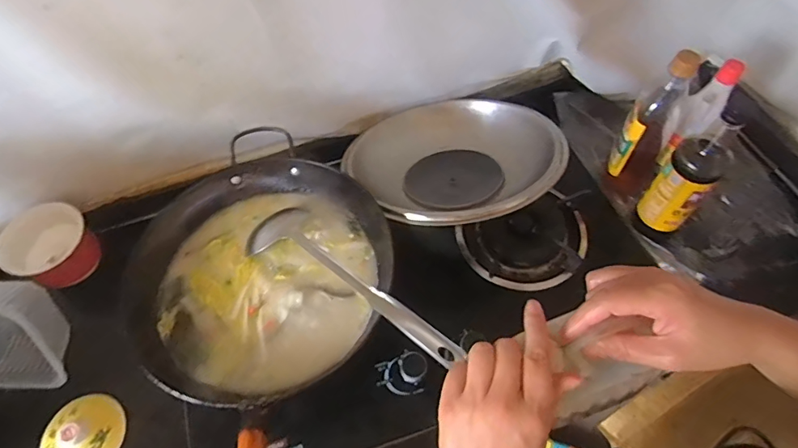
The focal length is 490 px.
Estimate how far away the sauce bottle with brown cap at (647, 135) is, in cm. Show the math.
Edges: (685, 49), (614, 196)
Actual span ≈ 25.6 cm
Span in the image = √((685 − 614)² + (196 − 49)²) = 163 px
Distance = focal length × actual span ÷ span in the image = 490 × 25.6 ÷ 163 = 77.0 cm
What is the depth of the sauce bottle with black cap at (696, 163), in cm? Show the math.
Edges: (739, 111), (648, 228)
Actual span ≈ 21.4 cm
Span in the image = √((739 − 648)² + (228 − 111)²) = 148 px
Distance = focal length × actual span ÷ span in the image = 490 × 21.4 ÷ 148 = 70.9 cm
